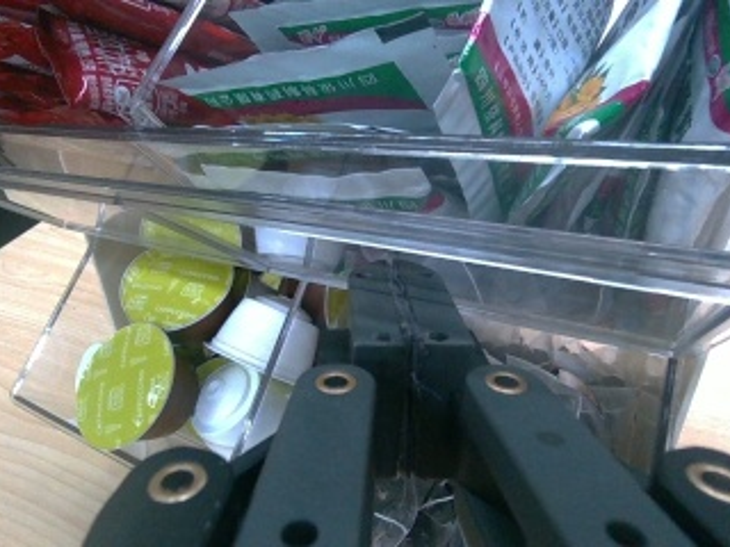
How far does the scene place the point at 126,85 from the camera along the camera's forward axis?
11.8 centimetres

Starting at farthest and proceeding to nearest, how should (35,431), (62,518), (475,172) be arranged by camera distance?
(35,431) → (62,518) → (475,172)

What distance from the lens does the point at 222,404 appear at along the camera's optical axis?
0.209 m

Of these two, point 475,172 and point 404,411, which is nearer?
point 404,411

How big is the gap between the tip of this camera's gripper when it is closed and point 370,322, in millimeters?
25

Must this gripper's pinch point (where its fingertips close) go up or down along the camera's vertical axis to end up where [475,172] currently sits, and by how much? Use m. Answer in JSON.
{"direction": "up", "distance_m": 0.029}

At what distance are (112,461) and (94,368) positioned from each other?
10.4cm

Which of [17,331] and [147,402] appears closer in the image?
[147,402]

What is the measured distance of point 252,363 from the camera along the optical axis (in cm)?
20.7

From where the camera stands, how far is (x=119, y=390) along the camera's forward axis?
200 millimetres

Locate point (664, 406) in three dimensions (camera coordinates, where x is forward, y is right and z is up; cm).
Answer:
(13.0, 7.7, -3.4)

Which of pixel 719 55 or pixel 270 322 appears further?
pixel 270 322

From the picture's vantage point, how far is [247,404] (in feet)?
0.683

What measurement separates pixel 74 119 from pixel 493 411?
4.83 inches

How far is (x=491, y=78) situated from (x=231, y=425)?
0.169m

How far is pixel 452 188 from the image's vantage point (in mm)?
113

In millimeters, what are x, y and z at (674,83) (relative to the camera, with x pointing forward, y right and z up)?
(106, 65, 40)

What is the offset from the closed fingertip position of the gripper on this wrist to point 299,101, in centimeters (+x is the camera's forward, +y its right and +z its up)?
(0.9, -2.1, 4.9)

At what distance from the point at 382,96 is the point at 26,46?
0.294 feet

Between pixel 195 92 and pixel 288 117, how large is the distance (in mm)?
26

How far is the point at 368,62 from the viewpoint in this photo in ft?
0.347

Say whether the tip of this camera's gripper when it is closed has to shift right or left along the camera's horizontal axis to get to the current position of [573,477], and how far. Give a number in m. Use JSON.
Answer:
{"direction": "right", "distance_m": 0.017}

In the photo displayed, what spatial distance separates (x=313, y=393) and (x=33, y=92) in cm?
11.9

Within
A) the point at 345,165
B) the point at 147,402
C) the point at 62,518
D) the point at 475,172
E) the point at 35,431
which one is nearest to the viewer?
the point at 345,165

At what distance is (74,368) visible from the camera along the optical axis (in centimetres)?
23.7

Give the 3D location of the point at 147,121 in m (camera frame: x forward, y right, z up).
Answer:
(0.121, -0.054, 0.038)

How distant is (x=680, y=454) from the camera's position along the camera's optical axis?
0.192 ft
